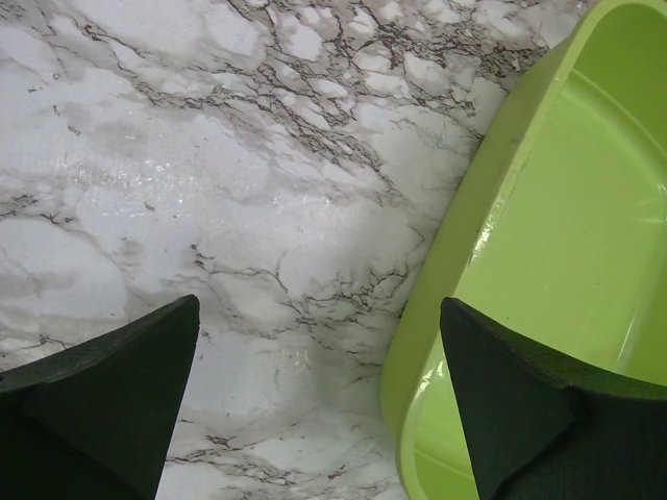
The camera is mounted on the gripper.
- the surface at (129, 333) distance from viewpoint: 104 millimeters
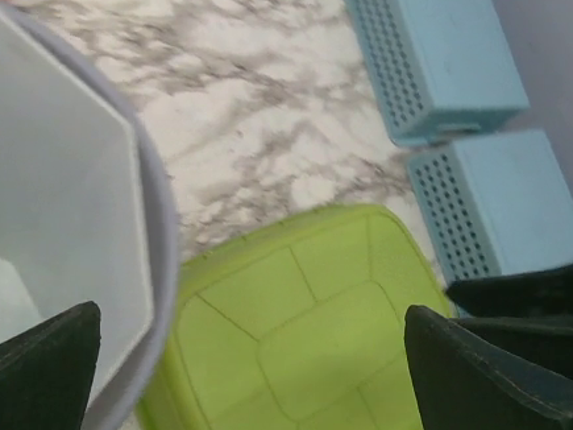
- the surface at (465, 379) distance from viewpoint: 101 millimeters
